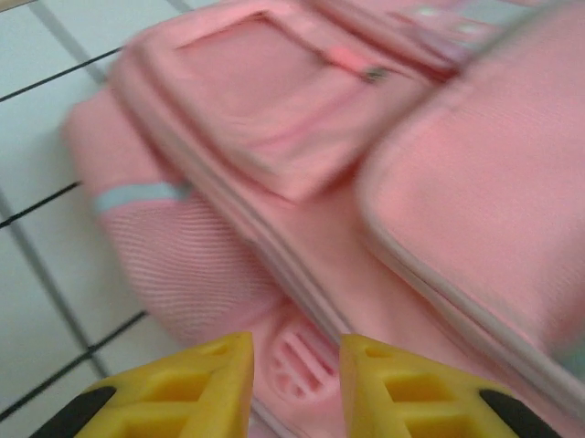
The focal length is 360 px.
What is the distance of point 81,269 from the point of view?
0.673 ft

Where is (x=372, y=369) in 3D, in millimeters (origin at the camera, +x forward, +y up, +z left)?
(72, -30, -16)

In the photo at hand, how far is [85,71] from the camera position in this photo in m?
0.278

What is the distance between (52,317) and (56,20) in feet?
0.848

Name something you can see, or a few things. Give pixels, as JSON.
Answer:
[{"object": "student bag", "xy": [274, 127]}]

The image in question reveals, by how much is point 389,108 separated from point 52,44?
0.910 ft

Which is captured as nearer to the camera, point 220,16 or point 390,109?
point 390,109

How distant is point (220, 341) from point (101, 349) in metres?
0.137

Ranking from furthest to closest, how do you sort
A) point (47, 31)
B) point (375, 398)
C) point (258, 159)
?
point (47, 31) > point (258, 159) > point (375, 398)

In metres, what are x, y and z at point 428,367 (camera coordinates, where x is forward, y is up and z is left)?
(0.073, -0.030, -0.028)

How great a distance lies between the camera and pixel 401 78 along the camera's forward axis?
0.665 feet

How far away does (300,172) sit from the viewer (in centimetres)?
16.4

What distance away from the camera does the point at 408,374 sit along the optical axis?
7.1 centimetres

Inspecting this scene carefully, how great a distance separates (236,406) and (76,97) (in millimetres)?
279

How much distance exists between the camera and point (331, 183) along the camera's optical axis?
17.0 centimetres

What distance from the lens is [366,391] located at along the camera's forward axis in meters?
0.066

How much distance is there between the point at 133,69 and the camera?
0.205 metres

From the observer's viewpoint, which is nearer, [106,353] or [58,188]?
[106,353]
